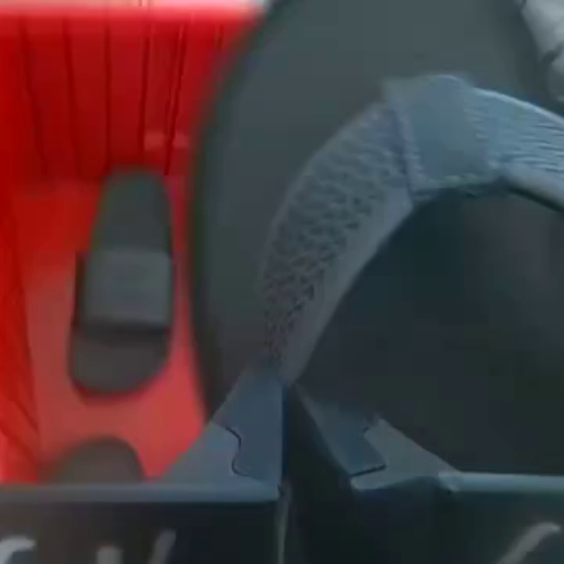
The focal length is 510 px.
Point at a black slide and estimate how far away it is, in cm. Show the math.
Location: (121, 334)
Opposite edges: (78, 277), (173, 287)
Span in the image = sqrt((173 - 78)**2 + (287 - 277)**2) = 96 px
Actual span ~ 8.5 cm
Distance = focal length * actual span / span in the image = 510 * 8.5 / 96 = 45.2 cm
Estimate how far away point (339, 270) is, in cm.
9.3
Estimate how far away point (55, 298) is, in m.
0.475
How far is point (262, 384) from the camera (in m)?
0.089
